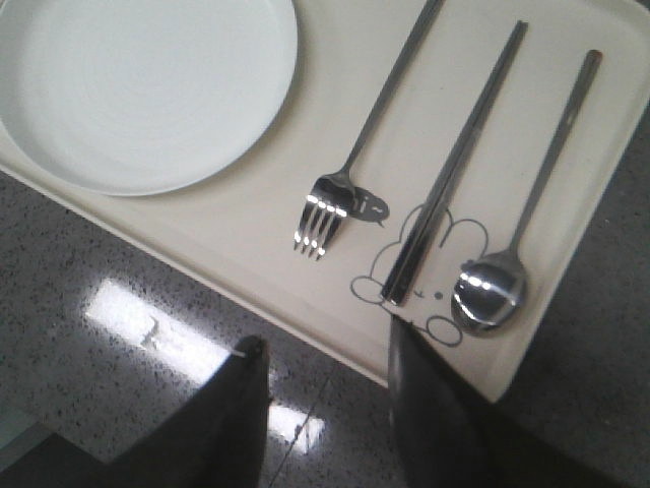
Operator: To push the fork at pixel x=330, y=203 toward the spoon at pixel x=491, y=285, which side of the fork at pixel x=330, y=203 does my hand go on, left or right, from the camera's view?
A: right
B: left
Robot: B
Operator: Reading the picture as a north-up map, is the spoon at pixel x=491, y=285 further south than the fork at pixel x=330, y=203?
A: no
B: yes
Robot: B
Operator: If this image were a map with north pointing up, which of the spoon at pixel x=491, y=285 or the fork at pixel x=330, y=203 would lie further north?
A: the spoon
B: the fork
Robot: B
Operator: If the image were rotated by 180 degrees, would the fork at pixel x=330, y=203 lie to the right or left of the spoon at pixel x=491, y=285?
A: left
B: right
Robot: B
